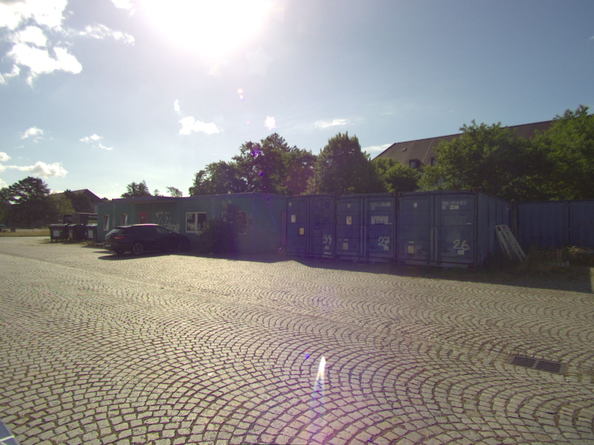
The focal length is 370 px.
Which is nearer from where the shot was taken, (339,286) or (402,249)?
(339,286)

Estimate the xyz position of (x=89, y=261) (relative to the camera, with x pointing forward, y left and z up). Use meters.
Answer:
(14.78, 8.62, -1.60)

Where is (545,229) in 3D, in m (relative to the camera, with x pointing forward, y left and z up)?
(17.00, -10.83, -0.29)

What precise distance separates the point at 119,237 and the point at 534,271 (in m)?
16.0

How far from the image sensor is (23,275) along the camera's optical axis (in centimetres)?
1007

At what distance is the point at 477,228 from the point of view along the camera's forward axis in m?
12.0

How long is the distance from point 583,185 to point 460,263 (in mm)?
21541

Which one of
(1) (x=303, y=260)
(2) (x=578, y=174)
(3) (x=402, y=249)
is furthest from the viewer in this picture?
(2) (x=578, y=174)

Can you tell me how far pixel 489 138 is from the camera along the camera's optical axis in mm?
28554

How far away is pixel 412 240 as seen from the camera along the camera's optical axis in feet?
43.2

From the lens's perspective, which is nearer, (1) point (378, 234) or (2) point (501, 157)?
(1) point (378, 234)

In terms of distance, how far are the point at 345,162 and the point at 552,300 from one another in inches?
1421

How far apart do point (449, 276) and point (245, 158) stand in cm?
4242

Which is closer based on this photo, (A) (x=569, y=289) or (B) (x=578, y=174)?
(A) (x=569, y=289)

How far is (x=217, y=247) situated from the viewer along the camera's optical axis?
1857 cm

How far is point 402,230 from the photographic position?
13.4m

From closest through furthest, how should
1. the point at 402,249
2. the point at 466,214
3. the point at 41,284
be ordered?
the point at 41,284, the point at 466,214, the point at 402,249

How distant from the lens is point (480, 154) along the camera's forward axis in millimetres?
29206

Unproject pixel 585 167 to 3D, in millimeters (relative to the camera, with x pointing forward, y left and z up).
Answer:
(30411, -22267, 4187)

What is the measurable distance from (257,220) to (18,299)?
39.3 feet

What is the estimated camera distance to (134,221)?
948 inches

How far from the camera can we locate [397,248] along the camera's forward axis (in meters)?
13.5

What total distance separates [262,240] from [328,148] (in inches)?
1137
